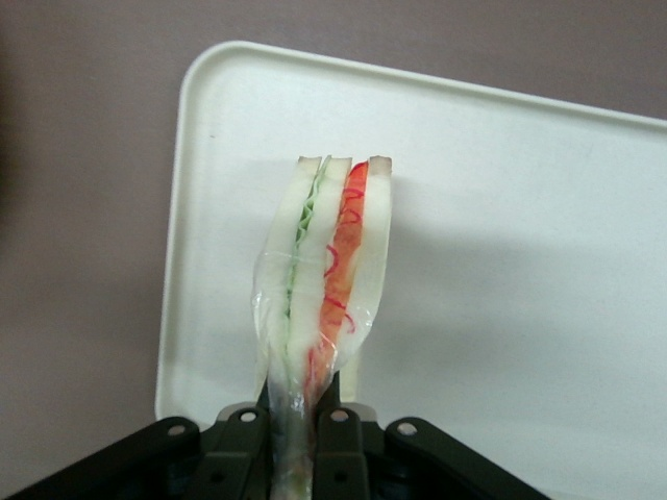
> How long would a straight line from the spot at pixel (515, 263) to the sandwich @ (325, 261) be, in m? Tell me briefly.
0.147 metres
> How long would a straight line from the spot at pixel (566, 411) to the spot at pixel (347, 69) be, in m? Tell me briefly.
I get 0.260 metres.
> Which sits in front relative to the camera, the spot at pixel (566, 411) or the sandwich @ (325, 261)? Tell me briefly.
The sandwich @ (325, 261), it seems.
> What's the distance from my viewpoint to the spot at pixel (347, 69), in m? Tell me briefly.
0.224 metres.
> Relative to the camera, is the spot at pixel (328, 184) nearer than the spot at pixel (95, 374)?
Yes.
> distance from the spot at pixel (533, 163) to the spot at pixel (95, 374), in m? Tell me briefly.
Roughly 0.320 metres.
